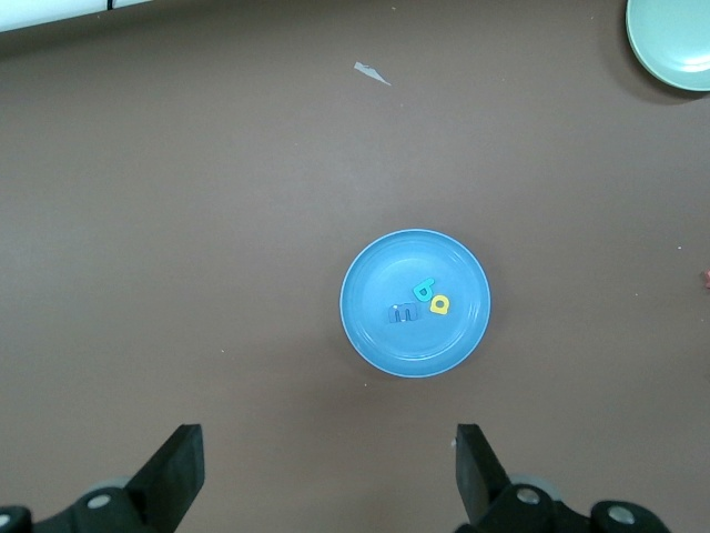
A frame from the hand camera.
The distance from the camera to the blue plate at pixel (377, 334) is 0.584 meters.
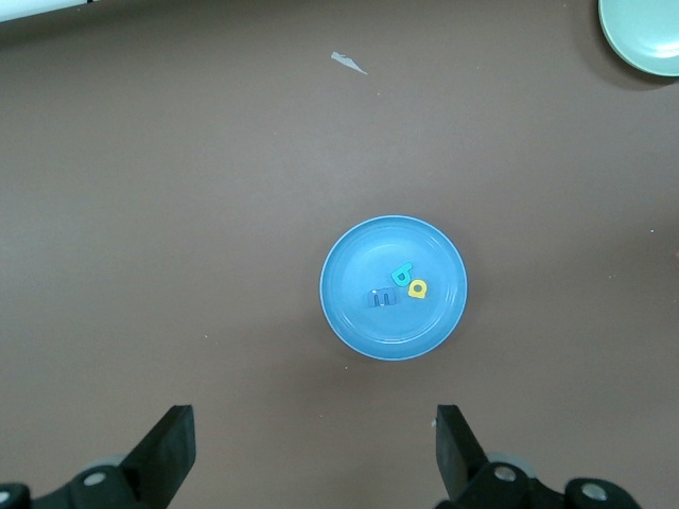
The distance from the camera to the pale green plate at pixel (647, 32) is 0.532 meters.
